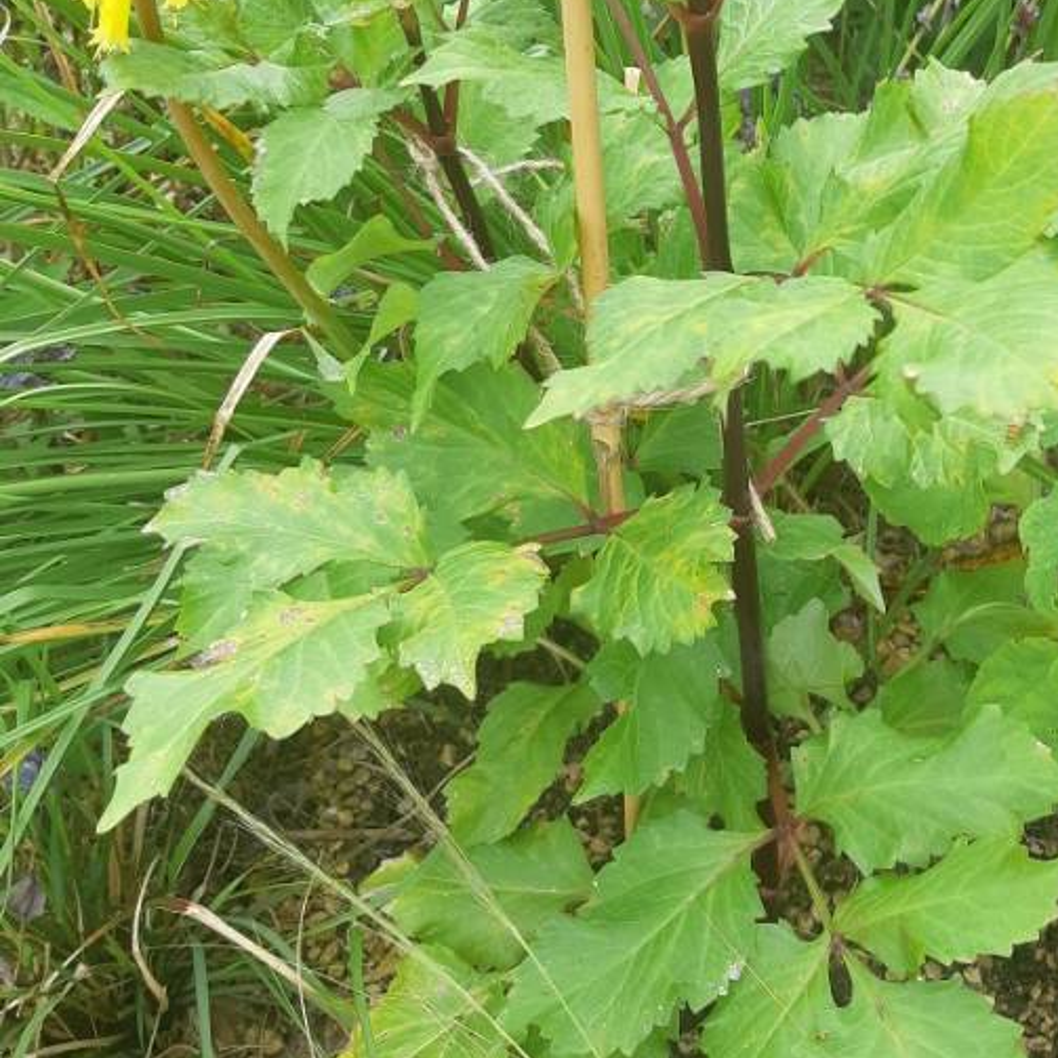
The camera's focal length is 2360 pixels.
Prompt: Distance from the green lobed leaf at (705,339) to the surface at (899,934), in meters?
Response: 0.300 m

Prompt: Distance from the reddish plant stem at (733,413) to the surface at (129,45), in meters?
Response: 0.240 m

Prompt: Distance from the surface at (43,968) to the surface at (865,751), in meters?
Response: 0.410 m

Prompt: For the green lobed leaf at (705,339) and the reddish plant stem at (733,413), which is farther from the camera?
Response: the reddish plant stem

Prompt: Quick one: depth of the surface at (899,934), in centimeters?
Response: 89.7 cm

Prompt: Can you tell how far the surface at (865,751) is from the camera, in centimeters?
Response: 93.7 cm

